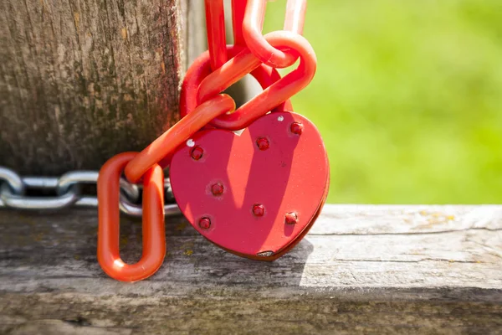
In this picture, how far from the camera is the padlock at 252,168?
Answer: It's roughly 31.3 centimeters from the lens.
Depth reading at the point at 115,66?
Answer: About 31.5 centimeters.
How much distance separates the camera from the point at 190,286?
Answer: That's 30.8 centimeters.
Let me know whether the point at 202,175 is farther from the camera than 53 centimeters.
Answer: No.
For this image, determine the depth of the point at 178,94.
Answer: Close to 32.7 centimeters.
